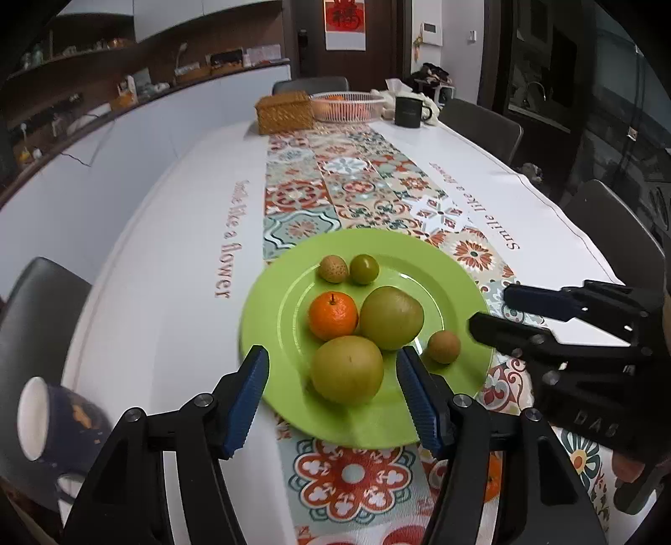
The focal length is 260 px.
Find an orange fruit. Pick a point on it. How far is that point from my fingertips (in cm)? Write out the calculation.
Where the fingertips would meet: pixel (332, 352), depth ≈ 13.1 cm
Orange fruit: pixel (331, 315), depth ≈ 19.3 cm
Forward = object depth - fingertip depth = 19.3 - 13.1 = 6.2 cm
Right of the fingertips ≈ 0.0 cm
Down from the fingertips ≈ -1.2 cm
Distance = √(forward² + right² + down²) = √(6.2² + 0.0² + (-1.2)²) = 6.3 cm
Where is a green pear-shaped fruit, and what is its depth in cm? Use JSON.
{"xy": [390, 318], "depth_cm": 17.8}
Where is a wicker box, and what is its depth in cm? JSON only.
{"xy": [287, 110], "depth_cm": 59.5}
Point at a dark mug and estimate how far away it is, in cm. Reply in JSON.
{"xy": [409, 108], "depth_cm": 61.7}
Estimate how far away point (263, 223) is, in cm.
33.8
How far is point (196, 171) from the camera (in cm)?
50.7
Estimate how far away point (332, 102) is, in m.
0.633
